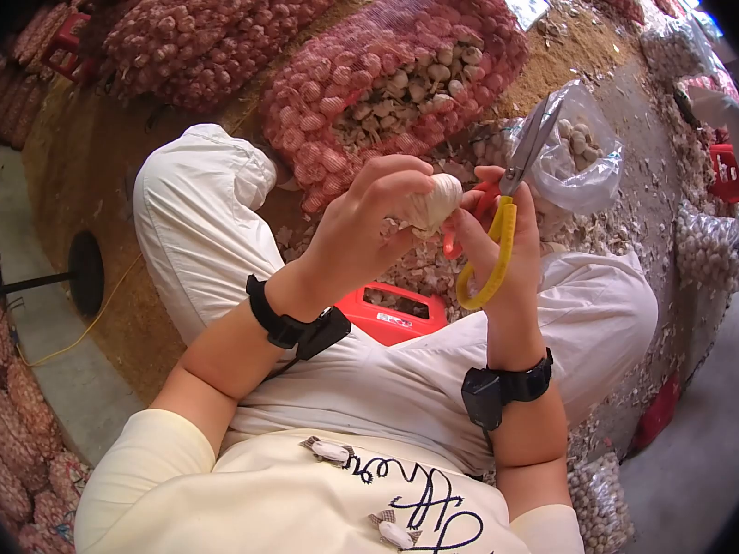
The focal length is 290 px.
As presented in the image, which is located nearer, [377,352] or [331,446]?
[331,446]

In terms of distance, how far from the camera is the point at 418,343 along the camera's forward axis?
1.222 ft

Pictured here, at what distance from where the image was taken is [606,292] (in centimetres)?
27.8

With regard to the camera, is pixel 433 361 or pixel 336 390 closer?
pixel 336 390

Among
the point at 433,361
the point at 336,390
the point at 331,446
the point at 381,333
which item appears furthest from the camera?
the point at 381,333

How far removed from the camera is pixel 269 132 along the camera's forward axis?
0.575 meters

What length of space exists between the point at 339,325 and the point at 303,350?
0.055 meters

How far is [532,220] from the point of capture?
0.208 metres

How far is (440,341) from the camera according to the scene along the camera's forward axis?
368mm

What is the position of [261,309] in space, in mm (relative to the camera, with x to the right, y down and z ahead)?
(-105, 32, 261)

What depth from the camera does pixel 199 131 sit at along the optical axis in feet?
1.330

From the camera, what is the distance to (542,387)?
0.219 metres

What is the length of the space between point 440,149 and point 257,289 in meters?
0.632

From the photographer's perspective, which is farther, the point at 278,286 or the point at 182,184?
the point at 182,184

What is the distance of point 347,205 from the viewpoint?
21.3 cm

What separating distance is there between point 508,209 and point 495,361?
142 millimetres

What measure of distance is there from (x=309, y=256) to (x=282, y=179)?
1.697ft

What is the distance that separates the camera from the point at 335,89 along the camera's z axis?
493mm

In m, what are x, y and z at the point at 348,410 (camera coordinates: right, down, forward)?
(-0.022, 0.142, 0.281)

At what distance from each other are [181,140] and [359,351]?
0.445m

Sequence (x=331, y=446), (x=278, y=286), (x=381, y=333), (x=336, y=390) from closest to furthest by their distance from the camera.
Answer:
1. (x=331, y=446)
2. (x=278, y=286)
3. (x=336, y=390)
4. (x=381, y=333)

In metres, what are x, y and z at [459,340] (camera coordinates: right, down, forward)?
(0.120, 0.083, 0.360)

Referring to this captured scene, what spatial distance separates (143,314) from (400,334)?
0.990 m
